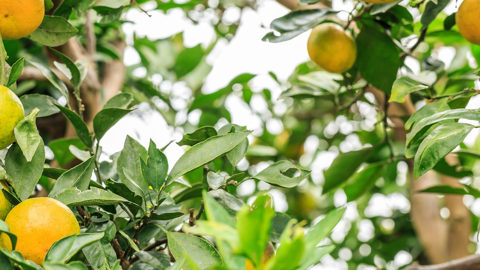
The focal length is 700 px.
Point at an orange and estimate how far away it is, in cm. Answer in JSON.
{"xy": [37, 228], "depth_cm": 60.4}
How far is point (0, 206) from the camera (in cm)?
64.9
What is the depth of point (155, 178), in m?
0.679
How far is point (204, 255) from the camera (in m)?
0.634
